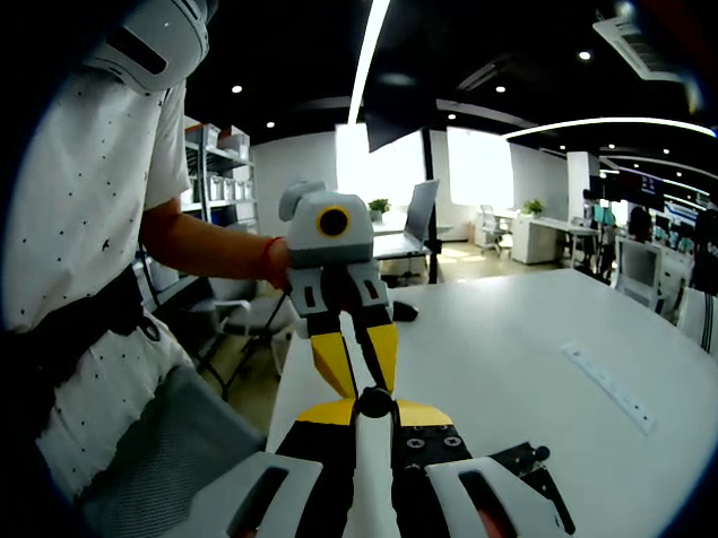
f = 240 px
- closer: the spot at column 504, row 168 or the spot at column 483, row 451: The spot at column 483, row 451
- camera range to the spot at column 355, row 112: 11.3 feet
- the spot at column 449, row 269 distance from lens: 10.7 feet
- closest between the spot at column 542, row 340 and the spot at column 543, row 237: The spot at column 542, row 340
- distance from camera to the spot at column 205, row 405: 0.7 feet
